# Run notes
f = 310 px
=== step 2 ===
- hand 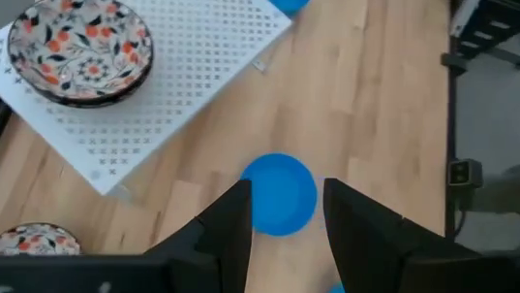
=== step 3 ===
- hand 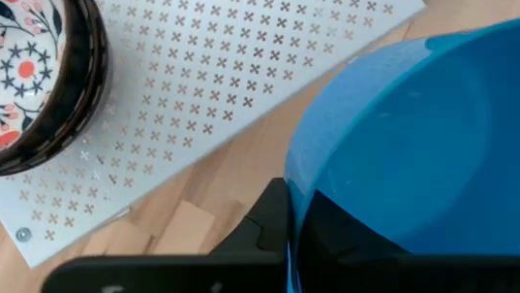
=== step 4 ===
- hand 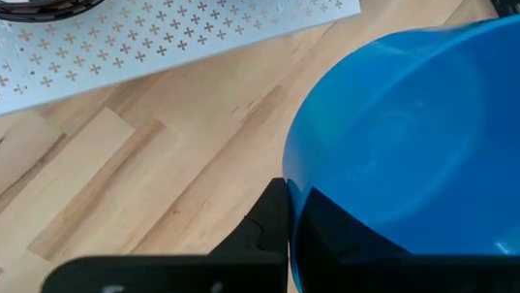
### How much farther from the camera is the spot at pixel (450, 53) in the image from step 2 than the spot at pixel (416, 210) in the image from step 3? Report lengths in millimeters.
503 mm.

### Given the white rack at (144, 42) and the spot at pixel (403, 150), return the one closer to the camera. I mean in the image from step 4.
The spot at pixel (403, 150).

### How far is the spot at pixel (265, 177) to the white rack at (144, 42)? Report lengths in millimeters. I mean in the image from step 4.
255 mm.

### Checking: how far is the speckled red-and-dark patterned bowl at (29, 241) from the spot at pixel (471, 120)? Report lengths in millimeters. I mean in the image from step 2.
834 mm.

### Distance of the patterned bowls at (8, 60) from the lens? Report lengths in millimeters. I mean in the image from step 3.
175 mm.

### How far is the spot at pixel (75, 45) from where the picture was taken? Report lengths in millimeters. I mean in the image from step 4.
215 mm.

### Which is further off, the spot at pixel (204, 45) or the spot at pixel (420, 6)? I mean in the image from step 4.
The spot at pixel (420, 6).

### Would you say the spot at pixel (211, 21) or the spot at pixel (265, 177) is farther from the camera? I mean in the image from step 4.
The spot at pixel (265, 177).

